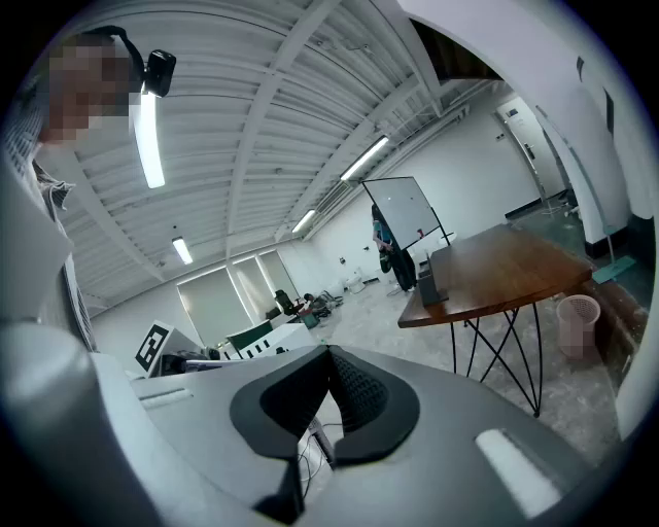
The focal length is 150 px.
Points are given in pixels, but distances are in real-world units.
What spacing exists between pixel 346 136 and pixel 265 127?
4.764ft

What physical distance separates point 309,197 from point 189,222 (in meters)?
2.50

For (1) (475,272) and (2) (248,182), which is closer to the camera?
(1) (475,272)

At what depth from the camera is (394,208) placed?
5.660 feet

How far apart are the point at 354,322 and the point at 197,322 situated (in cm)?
412.2

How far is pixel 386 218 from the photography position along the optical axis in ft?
5.34

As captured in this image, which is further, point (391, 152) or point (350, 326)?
point (391, 152)

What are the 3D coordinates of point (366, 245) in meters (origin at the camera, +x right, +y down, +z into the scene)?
(1.024, -0.579, 4.410)

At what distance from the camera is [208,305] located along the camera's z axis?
359.9cm

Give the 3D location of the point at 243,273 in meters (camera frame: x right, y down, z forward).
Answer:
(-2.648, 0.237, 4.371)

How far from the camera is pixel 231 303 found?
3.96m

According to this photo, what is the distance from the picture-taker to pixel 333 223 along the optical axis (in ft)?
16.21

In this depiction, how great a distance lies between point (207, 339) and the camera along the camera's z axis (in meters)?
3.33

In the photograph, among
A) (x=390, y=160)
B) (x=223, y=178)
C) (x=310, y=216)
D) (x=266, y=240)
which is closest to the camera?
(x=223, y=178)

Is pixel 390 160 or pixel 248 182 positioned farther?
pixel 390 160

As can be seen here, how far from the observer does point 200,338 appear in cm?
321.8

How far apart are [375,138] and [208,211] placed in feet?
11.34

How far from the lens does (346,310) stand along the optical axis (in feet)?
11.30

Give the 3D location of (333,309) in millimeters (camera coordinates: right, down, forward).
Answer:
(66, 1163, 4031)

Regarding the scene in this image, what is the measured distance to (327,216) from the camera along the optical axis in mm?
4577

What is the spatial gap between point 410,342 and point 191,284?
201.03 inches

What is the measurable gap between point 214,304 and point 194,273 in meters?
1.05

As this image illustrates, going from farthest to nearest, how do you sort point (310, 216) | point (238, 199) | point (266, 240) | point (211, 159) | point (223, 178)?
point (266, 240), point (310, 216), point (238, 199), point (223, 178), point (211, 159)
